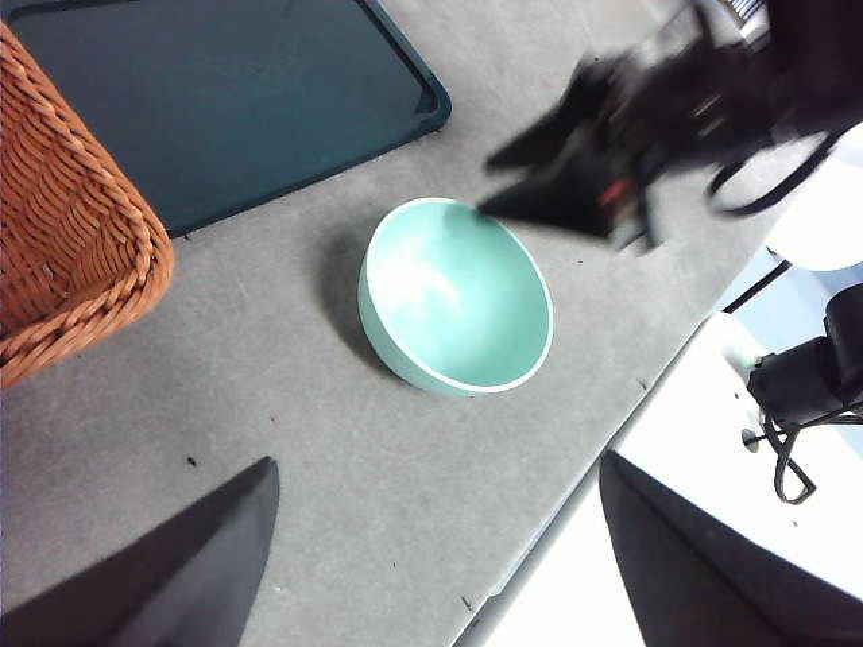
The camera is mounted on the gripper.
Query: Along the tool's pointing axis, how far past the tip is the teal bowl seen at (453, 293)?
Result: 28.3 centimeters
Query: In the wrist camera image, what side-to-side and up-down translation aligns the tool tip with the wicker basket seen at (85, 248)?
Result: 15.8 centimeters to the left and 0.7 centimeters up
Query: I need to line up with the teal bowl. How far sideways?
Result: 0.7 centimeters to the right
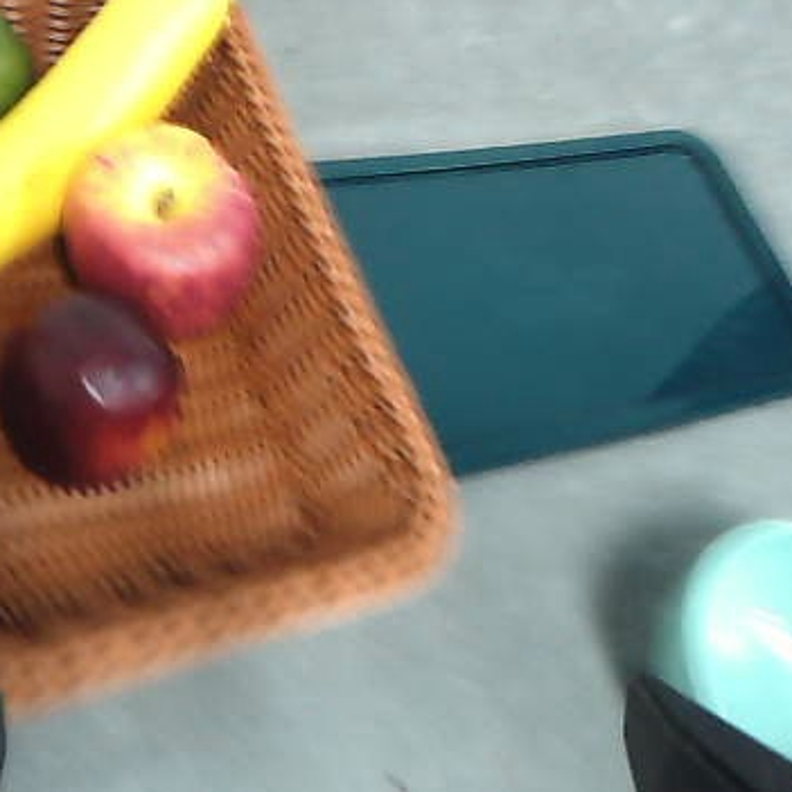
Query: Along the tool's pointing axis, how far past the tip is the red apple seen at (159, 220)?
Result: 25.5 centimeters
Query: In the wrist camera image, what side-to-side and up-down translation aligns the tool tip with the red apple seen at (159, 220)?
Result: 5.6 centimeters to the left and 2.6 centimeters up
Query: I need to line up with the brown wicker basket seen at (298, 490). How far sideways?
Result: 0.9 centimeters to the left
